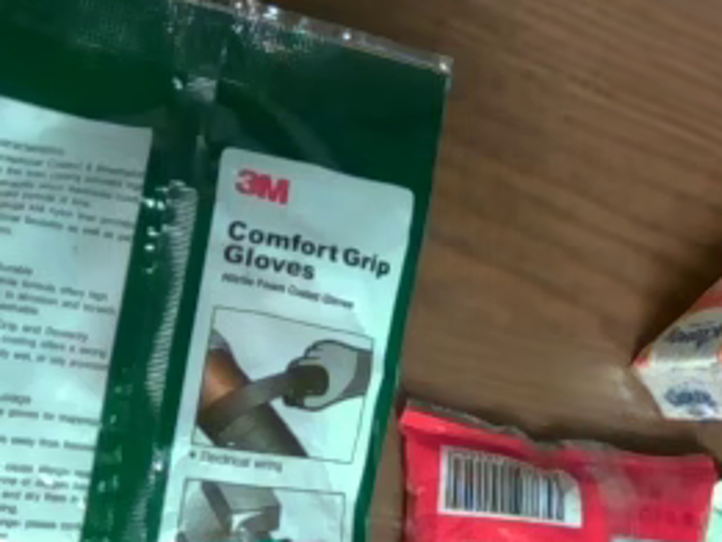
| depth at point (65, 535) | 24.3 centimetres |
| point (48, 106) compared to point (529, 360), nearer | Point (48, 106) |
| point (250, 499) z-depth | 25.3 centimetres |
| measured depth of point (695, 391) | 27.8 centimetres |
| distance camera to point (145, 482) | 24.8 centimetres |
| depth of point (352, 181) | 27.6 centimetres |
